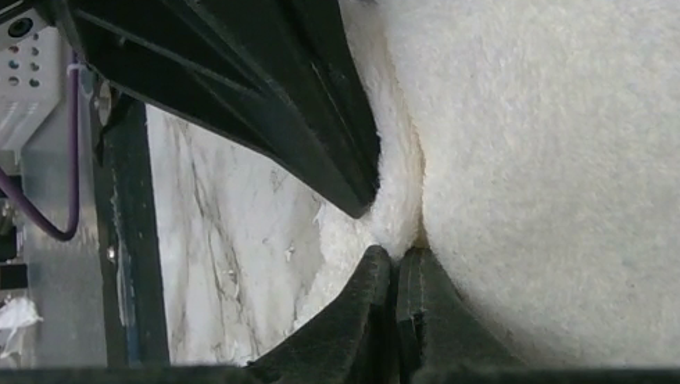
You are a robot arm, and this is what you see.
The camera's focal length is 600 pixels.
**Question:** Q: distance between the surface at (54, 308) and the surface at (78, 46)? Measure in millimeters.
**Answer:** 532

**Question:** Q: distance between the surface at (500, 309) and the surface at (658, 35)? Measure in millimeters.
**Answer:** 59

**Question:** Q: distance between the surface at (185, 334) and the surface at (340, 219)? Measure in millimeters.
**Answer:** 181

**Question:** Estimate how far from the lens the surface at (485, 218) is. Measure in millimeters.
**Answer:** 119

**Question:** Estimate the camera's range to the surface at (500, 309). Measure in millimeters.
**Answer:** 117

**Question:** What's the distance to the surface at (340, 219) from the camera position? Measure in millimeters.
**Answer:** 167

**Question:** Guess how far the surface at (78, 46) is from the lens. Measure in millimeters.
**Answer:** 155

